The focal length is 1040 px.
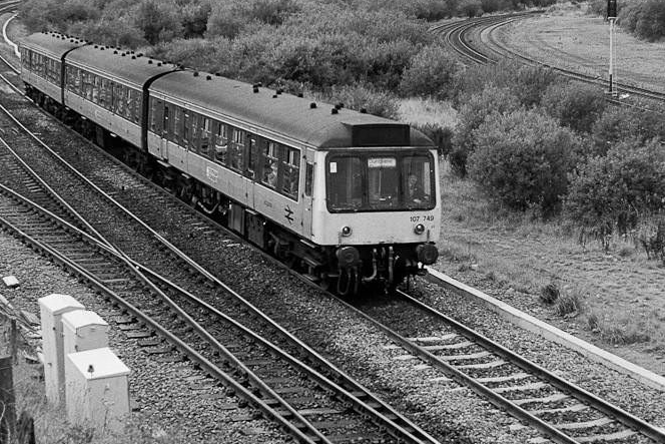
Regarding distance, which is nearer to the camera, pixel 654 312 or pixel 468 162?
pixel 654 312

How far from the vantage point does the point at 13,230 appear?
18894 millimetres

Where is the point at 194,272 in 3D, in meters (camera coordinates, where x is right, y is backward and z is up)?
(-2.19, -16.61, -0.80)

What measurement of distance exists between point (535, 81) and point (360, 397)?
21.5 metres

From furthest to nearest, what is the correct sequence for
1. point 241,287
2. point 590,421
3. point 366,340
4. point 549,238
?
point 549,238, point 241,287, point 366,340, point 590,421

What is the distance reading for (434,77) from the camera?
3576 cm

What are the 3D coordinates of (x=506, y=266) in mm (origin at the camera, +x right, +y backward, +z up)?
(2827, -17020, -717)

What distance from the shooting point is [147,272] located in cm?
1632

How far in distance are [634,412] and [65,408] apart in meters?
5.87

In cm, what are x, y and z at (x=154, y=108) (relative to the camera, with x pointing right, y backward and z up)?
(-382, -2238, 243)

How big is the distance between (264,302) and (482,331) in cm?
328

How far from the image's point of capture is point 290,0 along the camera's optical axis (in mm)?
53572

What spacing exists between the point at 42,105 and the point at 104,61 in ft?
26.8

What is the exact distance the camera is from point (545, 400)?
11.4 metres

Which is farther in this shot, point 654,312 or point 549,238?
point 549,238

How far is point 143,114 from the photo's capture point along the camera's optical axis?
2299cm

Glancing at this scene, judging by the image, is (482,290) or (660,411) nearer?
(660,411)

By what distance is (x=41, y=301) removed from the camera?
455 inches

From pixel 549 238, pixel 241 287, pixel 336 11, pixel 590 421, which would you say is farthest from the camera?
pixel 336 11

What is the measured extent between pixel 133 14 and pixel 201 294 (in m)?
41.1

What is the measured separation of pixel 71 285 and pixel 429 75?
21.9 m

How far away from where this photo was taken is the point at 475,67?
121 ft

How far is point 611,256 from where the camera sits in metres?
17.4
